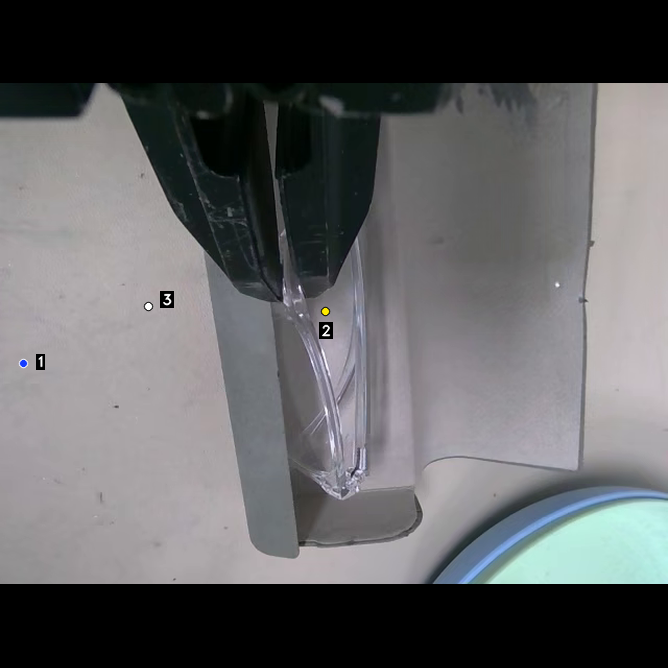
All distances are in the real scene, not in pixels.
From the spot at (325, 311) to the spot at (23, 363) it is 91 mm.
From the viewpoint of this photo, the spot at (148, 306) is 123 mm away.
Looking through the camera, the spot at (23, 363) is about 120 mm away.
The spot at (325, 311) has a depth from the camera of 115 mm.
